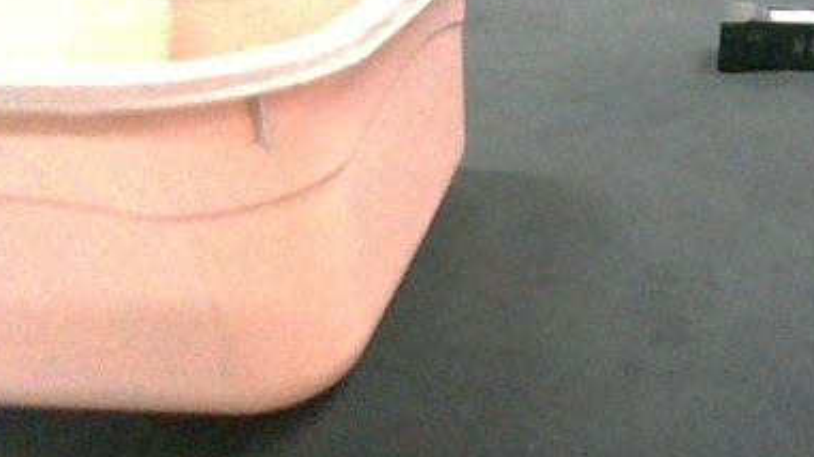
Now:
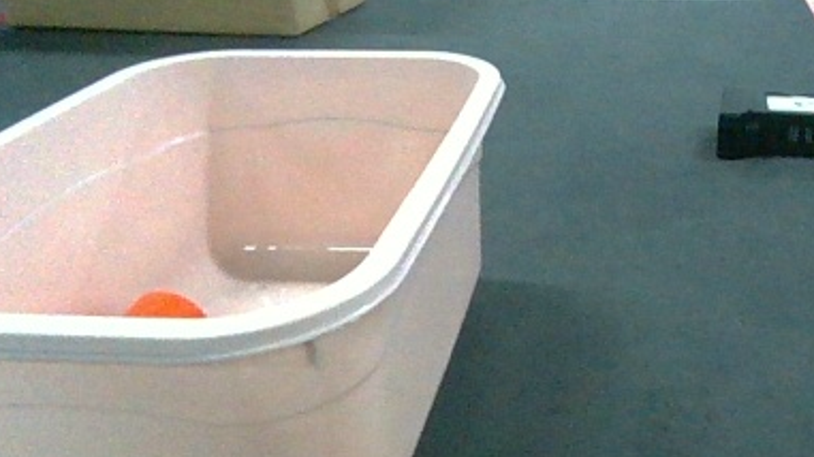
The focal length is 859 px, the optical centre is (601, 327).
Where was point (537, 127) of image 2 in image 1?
[530, 48]
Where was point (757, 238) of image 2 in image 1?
[762, 137]
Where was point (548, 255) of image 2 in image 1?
[539, 151]
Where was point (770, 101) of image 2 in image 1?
[773, 14]
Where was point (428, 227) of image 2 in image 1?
[396, 22]
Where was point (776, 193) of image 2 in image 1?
[781, 101]
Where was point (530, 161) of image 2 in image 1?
[522, 76]
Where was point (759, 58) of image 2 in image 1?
out of view
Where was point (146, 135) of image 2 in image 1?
out of view
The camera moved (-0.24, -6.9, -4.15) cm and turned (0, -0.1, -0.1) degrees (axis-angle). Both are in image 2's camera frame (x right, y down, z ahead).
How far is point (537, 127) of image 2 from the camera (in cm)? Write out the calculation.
Same point in image 1: (530, 48)
Lens distortion: small
Corrected for the turn = (530, 48) rotated by (0, 0.1, 0.1) degrees = (532, 48)
Shift in y = 48 - 127 = -79 px
Pixels from centre = 48 - 327 = -279 px
Depth = (focal length * move down - pixels from centre * move ahead) / shift = (859 * (-6.9) - (-279) * (-4.15)) / (-79) = (-5927.1 - 1157.85) / (-79) = -7084.95 / (-79) = 89.7 cm
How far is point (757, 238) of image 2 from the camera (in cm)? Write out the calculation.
Same point in image 1: (762, 137)
Lens distortion: small
Corrected for the turn = (762, 137) rotated by (0, 0.1, 0.1) degrees = (764, 137)
Shift in y = 137 - 238 = -101 px
Pixels from centre = 137 - 327 = -190 px
Depth = (focal length * move down - pixels from centre * move ahead) / shift = (859 * (-6.9) - (-190) * (-4.15)) / (-101) = (-5927.1 - 788.5) / (-101) = -6715.6 / (-101) = 66.5 cm
